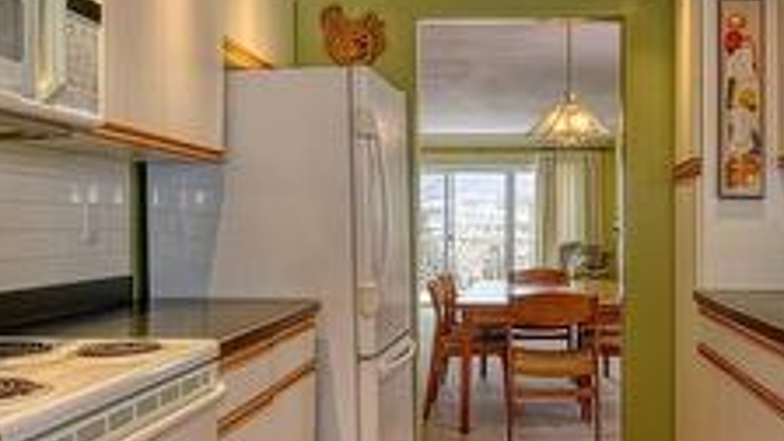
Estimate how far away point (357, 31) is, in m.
3.709
